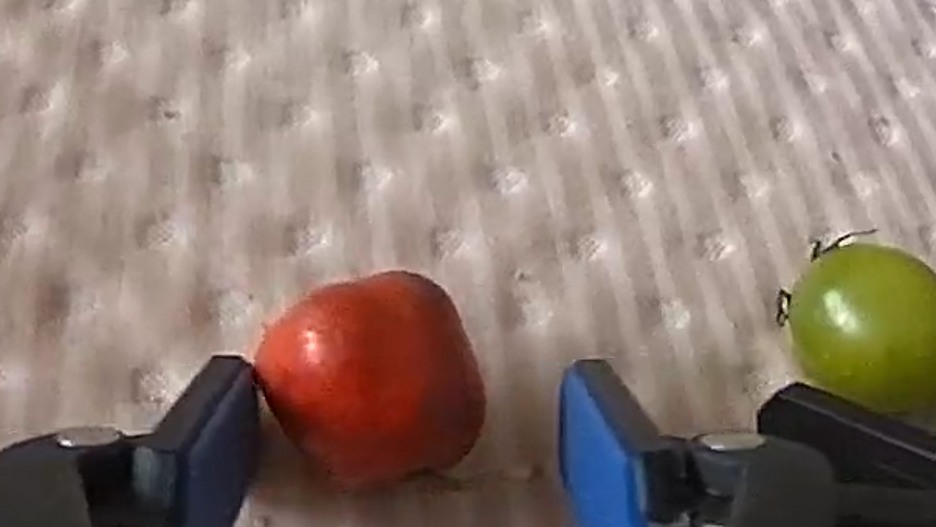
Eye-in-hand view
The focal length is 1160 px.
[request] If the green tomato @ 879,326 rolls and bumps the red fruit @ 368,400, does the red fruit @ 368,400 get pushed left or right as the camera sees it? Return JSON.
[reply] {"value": "left"}
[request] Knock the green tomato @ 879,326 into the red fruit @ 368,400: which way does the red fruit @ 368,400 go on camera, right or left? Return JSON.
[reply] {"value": "left"}
